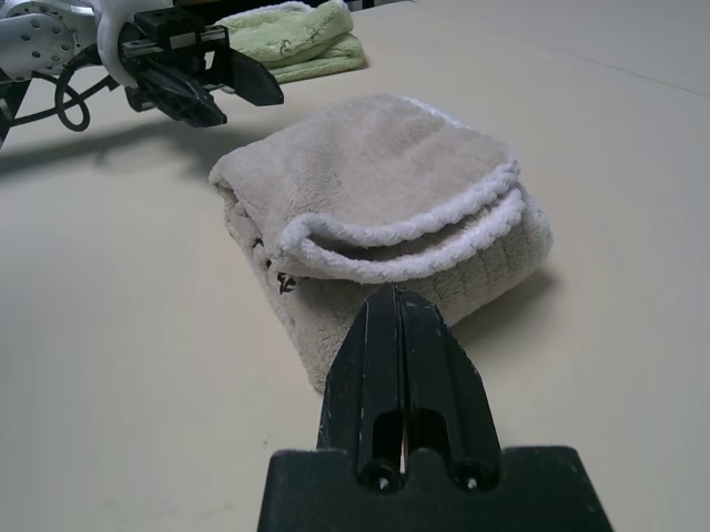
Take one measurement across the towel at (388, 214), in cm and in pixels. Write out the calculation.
True span ≈ 13.4 cm
Edge pixels: (259, 279), (509, 154)
Span in the image = √((509 - 259)² + (279 - 154)²) = 280 px
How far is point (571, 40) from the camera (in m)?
0.545
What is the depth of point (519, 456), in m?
0.063
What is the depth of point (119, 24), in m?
0.297
